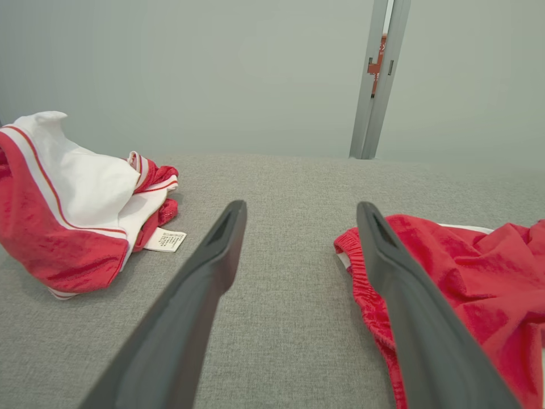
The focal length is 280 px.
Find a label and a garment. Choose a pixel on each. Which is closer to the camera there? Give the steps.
Label: pixel (165, 240), depth ≈ 27.3 cm
Garment: pixel (74, 205), depth ≈ 23.4 cm
Compare the depths: 23.4 < 27.3
Answer: garment
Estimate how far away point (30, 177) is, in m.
0.195
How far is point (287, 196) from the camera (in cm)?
34.8
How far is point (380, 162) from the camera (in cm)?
46.4
